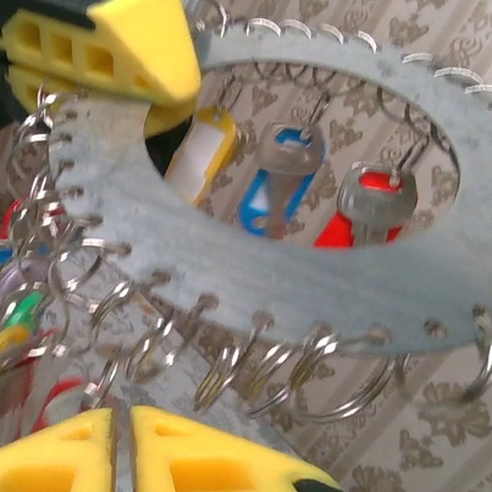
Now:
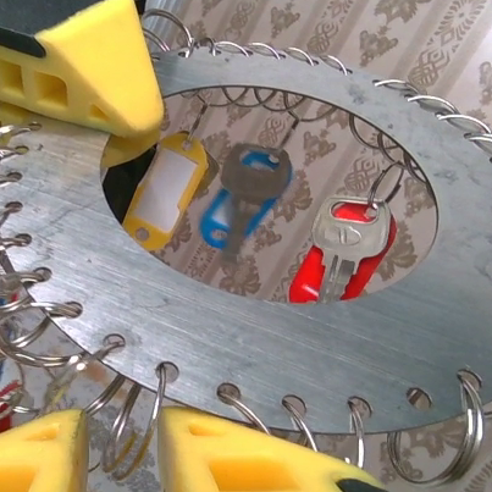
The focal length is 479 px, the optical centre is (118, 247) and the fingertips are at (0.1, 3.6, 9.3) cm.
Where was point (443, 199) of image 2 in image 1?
[465, 161]
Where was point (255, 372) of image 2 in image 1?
[288, 303]
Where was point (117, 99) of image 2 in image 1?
[159, 69]
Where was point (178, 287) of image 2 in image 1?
[217, 233]
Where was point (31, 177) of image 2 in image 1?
[81, 139]
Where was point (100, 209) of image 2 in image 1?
[145, 166]
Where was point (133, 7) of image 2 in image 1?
out of view
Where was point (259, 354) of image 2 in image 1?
[291, 290]
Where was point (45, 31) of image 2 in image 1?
[96, 6]
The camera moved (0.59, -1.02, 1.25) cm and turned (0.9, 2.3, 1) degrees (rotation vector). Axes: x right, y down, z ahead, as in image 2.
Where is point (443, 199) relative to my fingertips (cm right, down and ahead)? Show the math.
Match in image 1: (465, 161)
Lens distortion: small
With the camera's turn undone = (465, 161) rotated by (-0.9, -2.3, -1) degrees = (434, 165)
Disparity in y = 165 - 199 = -34 px
Pixels from centre = 165 - 247 = -82 px
Depth = (focal length × move down - pixels from centre × move ahead) / disparity = (479 × (-1.02) - (-82) × 1.25) / (-34) = (-488.58 - (-102.5)) / (-34) = -386.08 / (-34) = 11.4 cm
Right of the camera ≈ 7.9 cm
Down from the camera ≈ -1.2 cm
Offset = (right, down, depth) - fingertips = (7.9, -1.2, 11.4) - (0.1, 3.6, 9.3) = (7.8, -4.8, 2.1) cm
Would closing now pinch that exact spot? no
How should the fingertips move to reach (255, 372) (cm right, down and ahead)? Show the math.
Match in image 1: (288, 303)
Lens distortion: small
With the camera's turn undone = (288, 303) rotated by (-0.9, -2.3, -1) degrees = (268, 307)
Disparity in y = 307 - 372 = -65 px
Pixels from centre = 307 - 247 = 60 px
Depth = (focal length × move down - pixels from centre × move ahead) / disparity = (479 × (-1.02) - 60 × 1.25) / (-65) = (-488.58 - 75) / (-65) = -563.58 / (-65) = 8.7 cm
Right of the camera = (x - centre x) × depth / focal length = (255 - 118) × 8.7 / 479 = 2.5 cm
Down from the camera = (y - centre y) × depth / focal length = (372 - 247) × 8.7 / 479 = 2.3 cm
Offset = (right, down, depth) - fingertips = (2.5, 2.3, 8.7) - (0.1, 3.6, 9.3) = (2.4, -1.3, -0.6) cm
Would closing now pinch that exact spot? maybe
